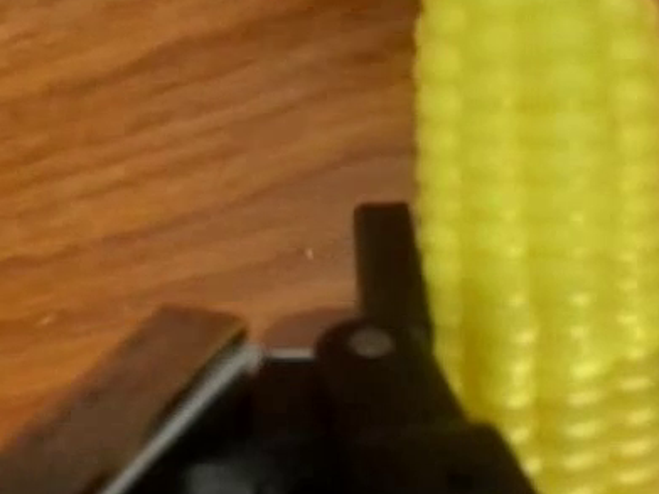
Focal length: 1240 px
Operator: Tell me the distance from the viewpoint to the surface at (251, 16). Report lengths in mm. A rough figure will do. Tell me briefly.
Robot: Close to 188 mm.
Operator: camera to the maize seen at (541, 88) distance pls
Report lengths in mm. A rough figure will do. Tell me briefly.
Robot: Approximately 136 mm.
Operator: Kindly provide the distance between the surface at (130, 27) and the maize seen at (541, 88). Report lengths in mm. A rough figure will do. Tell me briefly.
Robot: Somewhere around 78 mm.
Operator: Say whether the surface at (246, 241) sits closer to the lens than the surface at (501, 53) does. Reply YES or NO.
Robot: NO
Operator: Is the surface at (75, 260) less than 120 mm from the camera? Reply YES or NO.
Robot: NO
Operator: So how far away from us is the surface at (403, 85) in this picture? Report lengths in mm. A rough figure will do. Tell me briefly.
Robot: Roughly 194 mm.
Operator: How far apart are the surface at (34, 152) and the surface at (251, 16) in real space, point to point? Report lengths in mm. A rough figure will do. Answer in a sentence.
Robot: It's about 43 mm.
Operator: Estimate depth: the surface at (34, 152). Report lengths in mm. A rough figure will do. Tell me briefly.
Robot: Looks like 201 mm.
